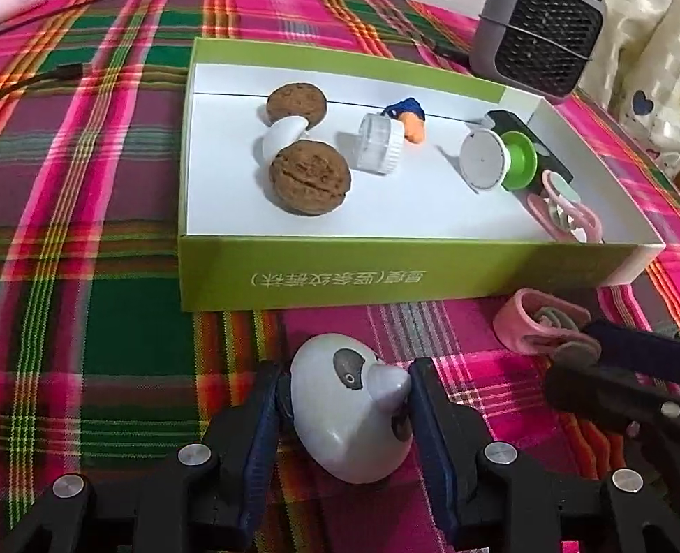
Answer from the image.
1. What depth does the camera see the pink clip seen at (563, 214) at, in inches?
8.2 in
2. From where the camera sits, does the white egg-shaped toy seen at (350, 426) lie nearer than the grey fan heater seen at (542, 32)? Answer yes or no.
yes
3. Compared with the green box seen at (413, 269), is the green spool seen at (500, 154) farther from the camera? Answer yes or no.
yes
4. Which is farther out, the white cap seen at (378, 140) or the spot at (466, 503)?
the white cap seen at (378, 140)
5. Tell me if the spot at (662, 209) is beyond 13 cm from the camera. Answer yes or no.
yes
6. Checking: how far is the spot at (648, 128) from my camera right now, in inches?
25.2 in
